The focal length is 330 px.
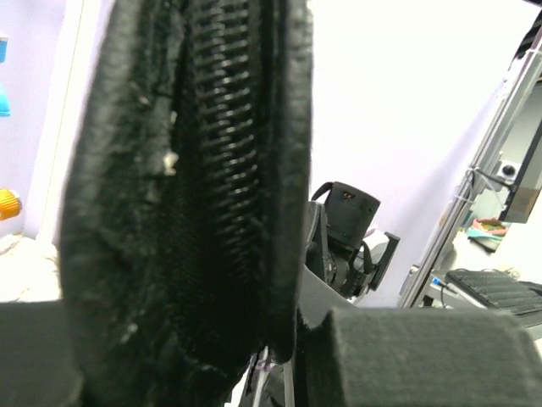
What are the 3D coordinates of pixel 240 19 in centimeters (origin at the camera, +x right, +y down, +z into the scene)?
(-0.6, -3.5, 6.2)

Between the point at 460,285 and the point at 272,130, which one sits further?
the point at 460,285

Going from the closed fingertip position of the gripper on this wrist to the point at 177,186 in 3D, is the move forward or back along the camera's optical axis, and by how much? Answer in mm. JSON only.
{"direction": "back", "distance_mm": 85}

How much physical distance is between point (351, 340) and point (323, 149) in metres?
0.776

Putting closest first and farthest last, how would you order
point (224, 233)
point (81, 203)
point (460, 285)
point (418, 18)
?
point (81, 203), point (224, 233), point (460, 285), point (418, 18)

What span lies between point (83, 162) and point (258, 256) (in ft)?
0.120

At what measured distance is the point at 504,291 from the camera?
68.4cm

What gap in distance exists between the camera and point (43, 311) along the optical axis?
0.033m

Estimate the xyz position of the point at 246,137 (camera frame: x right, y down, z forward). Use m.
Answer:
(-0.005, -0.014, 0.066)

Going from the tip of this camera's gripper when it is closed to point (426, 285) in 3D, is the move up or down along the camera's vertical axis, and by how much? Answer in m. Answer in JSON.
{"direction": "down", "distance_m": 0.171}

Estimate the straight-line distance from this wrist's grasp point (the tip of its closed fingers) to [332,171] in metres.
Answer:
0.672

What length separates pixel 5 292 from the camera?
0.690m

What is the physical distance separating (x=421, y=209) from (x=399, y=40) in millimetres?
387

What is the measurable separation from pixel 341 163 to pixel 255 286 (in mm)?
749

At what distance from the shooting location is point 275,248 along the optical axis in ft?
0.218

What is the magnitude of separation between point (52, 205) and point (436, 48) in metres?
0.977

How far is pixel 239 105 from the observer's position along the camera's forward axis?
6.5cm

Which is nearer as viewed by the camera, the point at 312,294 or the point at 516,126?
the point at 312,294

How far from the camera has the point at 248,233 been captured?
0.070 metres

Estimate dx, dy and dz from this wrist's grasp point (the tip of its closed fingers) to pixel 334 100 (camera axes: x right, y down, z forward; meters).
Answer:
(0.147, -0.263, 0.605)

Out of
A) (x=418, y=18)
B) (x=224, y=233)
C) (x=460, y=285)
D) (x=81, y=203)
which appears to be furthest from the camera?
(x=418, y=18)

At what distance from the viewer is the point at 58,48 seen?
0.788 m

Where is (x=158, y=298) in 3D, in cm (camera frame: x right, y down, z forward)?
(-2.2, 1.7, 6.2)

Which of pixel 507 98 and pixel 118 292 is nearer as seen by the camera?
pixel 118 292

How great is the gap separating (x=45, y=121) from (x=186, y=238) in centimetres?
97.9

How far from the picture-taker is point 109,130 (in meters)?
0.052

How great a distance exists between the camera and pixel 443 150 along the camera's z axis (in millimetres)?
762
